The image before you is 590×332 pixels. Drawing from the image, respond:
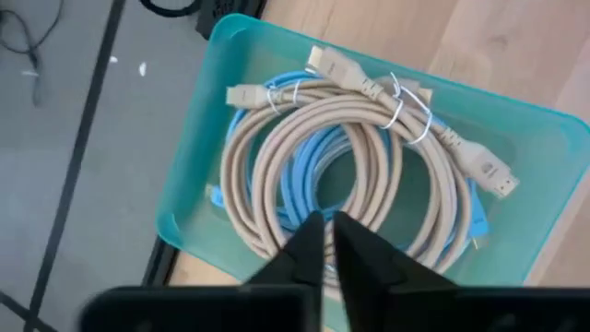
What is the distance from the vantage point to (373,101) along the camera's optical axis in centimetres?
18.8

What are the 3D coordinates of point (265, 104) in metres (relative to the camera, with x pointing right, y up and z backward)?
(-0.025, 0.050, -0.231)

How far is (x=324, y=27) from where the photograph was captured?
10.27 inches

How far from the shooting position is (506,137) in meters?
0.224

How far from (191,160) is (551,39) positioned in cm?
29.4

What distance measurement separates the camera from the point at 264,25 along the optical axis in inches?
8.29

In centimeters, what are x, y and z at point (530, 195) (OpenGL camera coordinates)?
(17.7, -1.9, -22.4)

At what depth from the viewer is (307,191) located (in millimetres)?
216

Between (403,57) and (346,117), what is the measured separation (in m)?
0.099

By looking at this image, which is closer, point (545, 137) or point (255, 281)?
point (255, 281)

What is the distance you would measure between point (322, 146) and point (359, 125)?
0.103 ft

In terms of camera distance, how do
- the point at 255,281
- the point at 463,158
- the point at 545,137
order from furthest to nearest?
1. the point at 545,137
2. the point at 463,158
3. the point at 255,281

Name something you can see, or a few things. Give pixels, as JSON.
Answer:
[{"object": "light blue cable", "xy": [323, 175]}, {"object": "coiled beige cable", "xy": [369, 121]}]

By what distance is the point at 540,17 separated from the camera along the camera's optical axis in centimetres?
21.8

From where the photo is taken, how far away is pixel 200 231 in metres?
0.288

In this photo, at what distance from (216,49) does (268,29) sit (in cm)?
4.2

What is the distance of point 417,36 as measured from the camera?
0.242 meters

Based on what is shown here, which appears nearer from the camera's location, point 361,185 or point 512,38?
point 361,185
